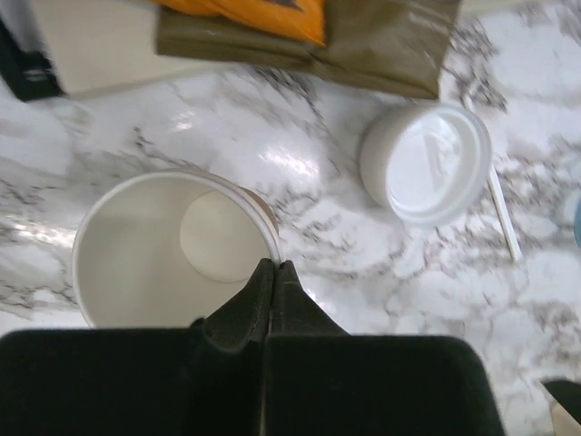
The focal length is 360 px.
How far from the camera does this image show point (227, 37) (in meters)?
0.213

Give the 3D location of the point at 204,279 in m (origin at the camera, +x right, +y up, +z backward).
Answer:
(-0.049, -0.032, -0.199)

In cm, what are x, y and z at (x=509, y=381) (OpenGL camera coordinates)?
(26.8, -19.7, -43.4)

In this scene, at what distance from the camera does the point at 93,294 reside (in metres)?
0.150

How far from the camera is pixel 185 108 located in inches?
9.87

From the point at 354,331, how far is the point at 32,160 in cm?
29.1

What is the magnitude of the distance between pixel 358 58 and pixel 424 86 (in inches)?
2.16

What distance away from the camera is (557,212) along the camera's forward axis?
1.327 feet

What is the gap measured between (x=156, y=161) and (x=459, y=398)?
0.254m

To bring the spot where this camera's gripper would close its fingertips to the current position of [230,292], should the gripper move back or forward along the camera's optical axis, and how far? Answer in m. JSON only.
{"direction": "forward", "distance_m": 0.048}

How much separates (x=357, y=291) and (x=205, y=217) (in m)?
0.187

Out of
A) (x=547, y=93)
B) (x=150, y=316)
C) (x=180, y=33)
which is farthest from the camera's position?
(x=547, y=93)

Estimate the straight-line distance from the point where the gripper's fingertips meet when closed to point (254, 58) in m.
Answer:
0.142

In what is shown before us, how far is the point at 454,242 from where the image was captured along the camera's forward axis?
1.181ft

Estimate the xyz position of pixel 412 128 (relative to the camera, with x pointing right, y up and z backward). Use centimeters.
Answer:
(8.6, 6.7, -25.5)

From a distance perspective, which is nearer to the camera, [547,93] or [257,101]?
[257,101]

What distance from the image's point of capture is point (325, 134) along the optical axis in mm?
290

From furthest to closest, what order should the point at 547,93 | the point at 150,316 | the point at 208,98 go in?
1. the point at 547,93
2. the point at 208,98
3. the point at 150,316

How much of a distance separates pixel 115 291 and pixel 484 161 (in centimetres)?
27.0

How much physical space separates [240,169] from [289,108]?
0.061 metres

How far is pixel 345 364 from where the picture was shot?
1.25 inches

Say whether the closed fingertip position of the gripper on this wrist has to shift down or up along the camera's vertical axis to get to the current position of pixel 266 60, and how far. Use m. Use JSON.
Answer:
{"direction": "up", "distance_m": 0.120}

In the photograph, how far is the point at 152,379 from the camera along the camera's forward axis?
3.1 centimetres

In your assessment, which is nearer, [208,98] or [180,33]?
[180,33]

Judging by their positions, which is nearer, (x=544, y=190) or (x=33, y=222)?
(x=33, y=222)

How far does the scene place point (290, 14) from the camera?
19.4cm

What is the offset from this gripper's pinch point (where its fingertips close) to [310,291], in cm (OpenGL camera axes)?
(2.1, -4.2, -16.5)
